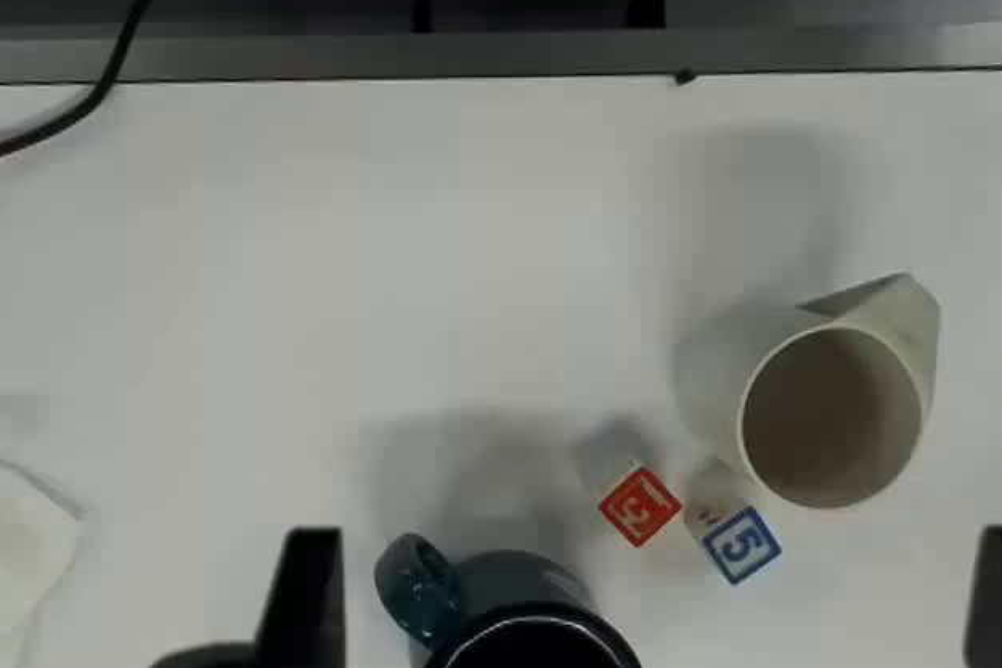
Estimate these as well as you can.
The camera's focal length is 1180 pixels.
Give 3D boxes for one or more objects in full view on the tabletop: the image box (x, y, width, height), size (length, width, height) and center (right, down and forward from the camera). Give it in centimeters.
white mug: [673, 273, 266, 236]; [11.1, 8.7, 10.0]; [14.0, 1.5, 53.1] cm

